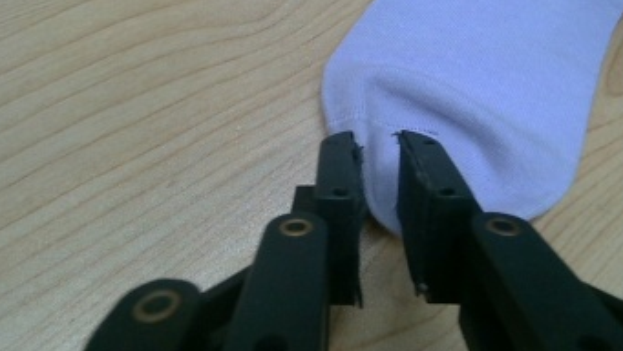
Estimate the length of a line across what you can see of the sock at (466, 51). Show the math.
Actual span: about 8.3 cm
Endpoints: (365, 11), (591, 101)
Span in pixels = sqrt((591 - 365)^2 + (101 - 11)^2) = 243 px
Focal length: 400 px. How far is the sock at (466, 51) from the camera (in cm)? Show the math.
Distance = focal length * actual span / span in pixels = 400 * 8.3 / 243 = 13.7 cm
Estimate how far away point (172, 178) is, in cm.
10.8
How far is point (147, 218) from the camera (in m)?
0.103
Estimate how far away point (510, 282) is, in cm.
5.6
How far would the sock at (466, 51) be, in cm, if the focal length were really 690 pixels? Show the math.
Distance = focal length * actual span / span in pixels = 690 * 8.3 / 243 = 23.6 cm
